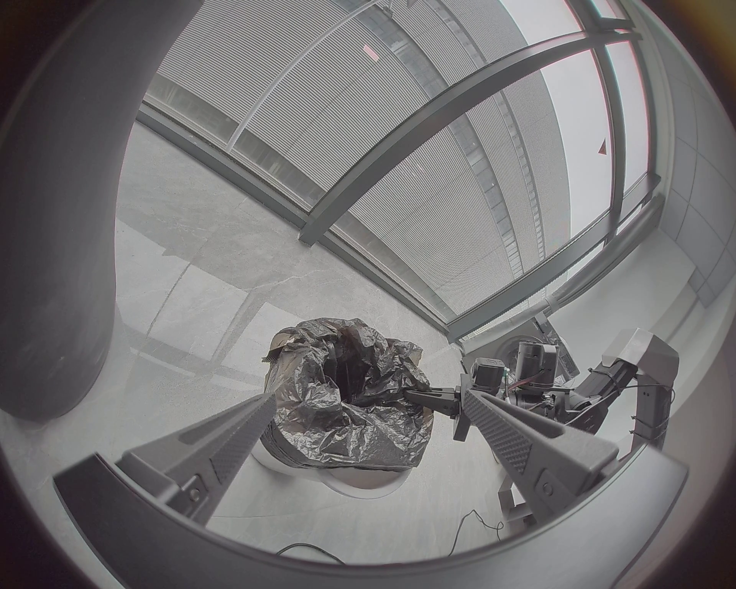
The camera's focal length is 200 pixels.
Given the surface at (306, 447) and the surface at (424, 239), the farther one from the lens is the surface at (424, 239).
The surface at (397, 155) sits 23.6 inches from the camera.
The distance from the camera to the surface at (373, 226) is 36.0 inches.
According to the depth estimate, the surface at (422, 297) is 54.2 inches from the camera.
